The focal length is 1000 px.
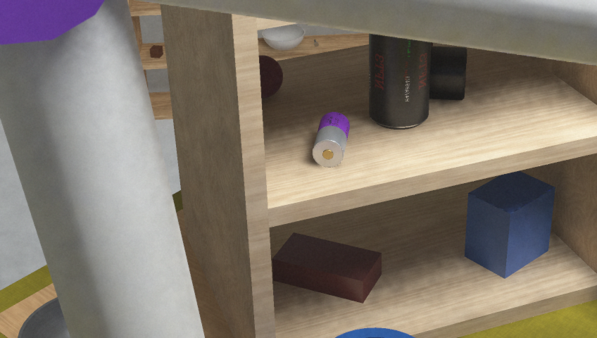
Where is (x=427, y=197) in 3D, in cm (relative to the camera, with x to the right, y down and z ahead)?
(14.1, 3.1, 108.5)

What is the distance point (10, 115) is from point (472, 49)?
61.6 cm

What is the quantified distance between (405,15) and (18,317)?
604 mm

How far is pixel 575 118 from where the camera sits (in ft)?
2.885

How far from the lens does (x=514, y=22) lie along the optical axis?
1.667ft

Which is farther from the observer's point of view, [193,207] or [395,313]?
[193,207]

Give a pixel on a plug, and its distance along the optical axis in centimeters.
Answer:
[448,72], 89.4 centimeters

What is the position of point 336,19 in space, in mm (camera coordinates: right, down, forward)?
(19, -75, 500)

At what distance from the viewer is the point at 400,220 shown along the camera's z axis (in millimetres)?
1048

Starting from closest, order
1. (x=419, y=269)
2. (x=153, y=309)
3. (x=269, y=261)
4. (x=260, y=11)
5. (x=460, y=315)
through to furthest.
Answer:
(x=260, y=11), (x=153, y=309), (x=269, y=261), (x=460, y=315), (x=419, y=269)

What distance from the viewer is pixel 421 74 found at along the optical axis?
2.784ft

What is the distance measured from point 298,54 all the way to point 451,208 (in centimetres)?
188.5

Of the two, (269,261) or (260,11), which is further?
(269,261)

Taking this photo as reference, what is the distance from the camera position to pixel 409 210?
1.063 meters

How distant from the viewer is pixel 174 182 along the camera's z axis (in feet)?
8.707

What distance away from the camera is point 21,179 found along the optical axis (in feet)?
1.721

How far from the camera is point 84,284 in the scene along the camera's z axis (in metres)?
0.543

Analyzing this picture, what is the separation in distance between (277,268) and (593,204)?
1.001ft

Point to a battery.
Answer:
[331,139]

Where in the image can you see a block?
(327, 267)
